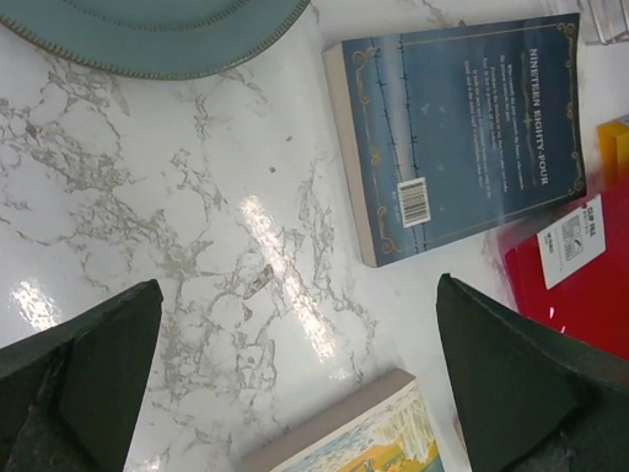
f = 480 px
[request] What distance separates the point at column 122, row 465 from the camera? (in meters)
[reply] The distance from the camera to the point at column 122, row 465 is 0.117 meters.
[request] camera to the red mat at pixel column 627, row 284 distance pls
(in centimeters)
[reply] Measured from the camera, the red mat at pixel column 627, row 284 is 43.9 centimeters away.
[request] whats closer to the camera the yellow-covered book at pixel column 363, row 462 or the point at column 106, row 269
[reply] Of the yellow-covered book at pixel column 363, row 462 and the point at column 106, row 269, the lower depth value goes to the point at column 106, row 269.
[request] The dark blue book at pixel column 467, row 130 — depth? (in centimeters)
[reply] From the viewpoint of this photo, the dark blue book at pixel column 467, row 130 is 34.2 centimeters away.
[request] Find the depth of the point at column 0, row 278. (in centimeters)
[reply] In camera coordinates, the point at column 0, row 278 has a depth of 24.6 centimeters.
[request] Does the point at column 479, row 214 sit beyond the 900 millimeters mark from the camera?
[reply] no
